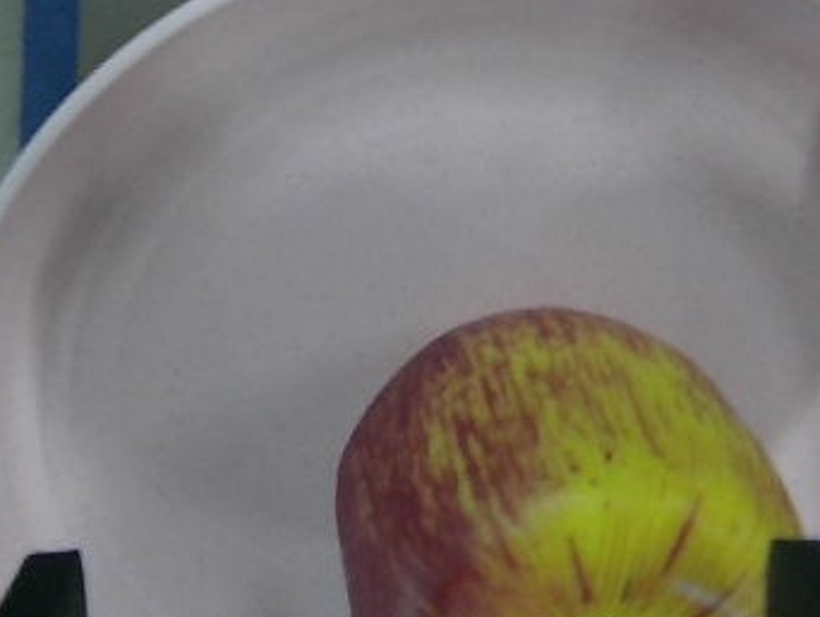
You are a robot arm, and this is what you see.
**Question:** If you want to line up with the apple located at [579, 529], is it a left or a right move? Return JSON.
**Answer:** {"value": "right"}

